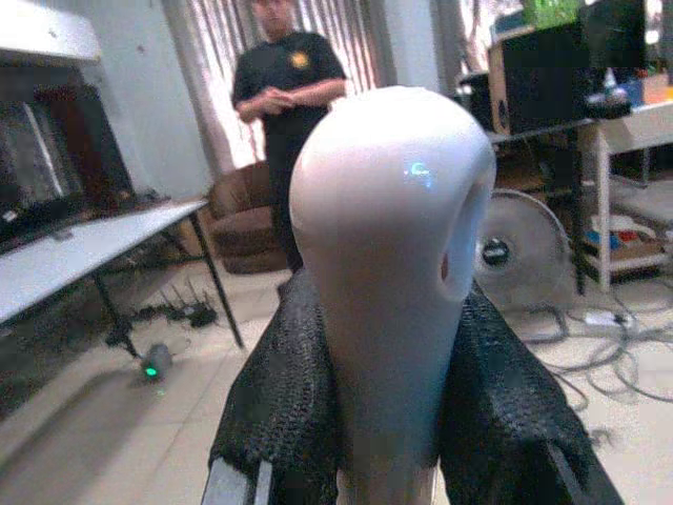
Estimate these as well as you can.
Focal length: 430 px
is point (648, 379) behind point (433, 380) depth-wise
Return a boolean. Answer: True
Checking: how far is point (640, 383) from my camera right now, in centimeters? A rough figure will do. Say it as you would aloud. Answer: One hundred eleven centimetres.
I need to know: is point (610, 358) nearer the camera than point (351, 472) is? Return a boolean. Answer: False
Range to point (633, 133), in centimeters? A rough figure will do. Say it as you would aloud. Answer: One hundred thirty-four centimetres.
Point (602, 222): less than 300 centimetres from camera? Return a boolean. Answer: True
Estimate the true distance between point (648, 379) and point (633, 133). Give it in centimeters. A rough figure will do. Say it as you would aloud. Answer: Seventy-five centimetres.
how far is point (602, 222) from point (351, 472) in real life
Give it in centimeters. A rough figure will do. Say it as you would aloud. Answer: One hundred sixty-two centimetres.
